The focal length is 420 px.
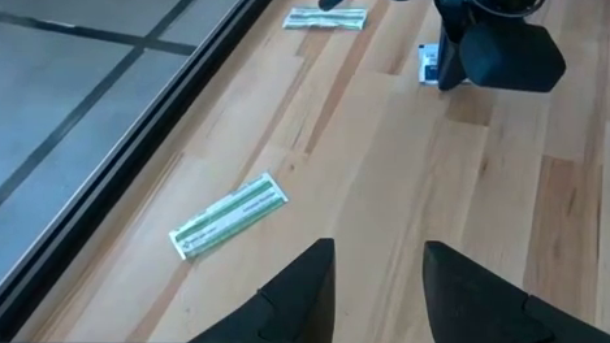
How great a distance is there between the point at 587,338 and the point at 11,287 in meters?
0.367

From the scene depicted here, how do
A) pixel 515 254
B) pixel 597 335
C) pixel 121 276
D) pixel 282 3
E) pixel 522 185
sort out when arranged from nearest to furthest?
1. pixel 597 335
2. pixel 515 254
3. pixel 522 185
4. pixel 121 276
5. pixel 282 3

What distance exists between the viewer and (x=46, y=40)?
96.72 inches

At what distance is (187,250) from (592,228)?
0.964 ft

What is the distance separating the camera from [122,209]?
36.6 centimetres

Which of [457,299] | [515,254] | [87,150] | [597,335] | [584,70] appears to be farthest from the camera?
[87,150]

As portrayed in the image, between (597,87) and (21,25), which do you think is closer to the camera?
(597,87)

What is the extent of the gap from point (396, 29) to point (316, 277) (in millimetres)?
418

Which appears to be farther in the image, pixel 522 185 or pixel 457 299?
pixel 522 185

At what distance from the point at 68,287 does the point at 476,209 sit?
311mm

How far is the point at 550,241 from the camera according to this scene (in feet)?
0.894

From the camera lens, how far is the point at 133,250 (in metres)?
0.338

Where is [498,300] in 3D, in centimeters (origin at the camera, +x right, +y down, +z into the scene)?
(3.3, 2.2, 6.9)

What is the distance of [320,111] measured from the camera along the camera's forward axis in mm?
393

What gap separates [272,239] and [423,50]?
24.2 centimetres

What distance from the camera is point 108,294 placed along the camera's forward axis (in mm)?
318

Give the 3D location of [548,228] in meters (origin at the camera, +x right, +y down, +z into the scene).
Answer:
(0.171, 0.040, 0.279)

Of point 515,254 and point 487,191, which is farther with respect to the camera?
point 487,191

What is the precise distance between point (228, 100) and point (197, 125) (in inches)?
1.56

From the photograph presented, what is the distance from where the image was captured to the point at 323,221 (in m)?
0.319

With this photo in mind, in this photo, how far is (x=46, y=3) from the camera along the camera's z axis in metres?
2.724

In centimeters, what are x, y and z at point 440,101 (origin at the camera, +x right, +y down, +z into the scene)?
(12.2, -6.3, 37.2)

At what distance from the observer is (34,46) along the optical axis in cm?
244.0
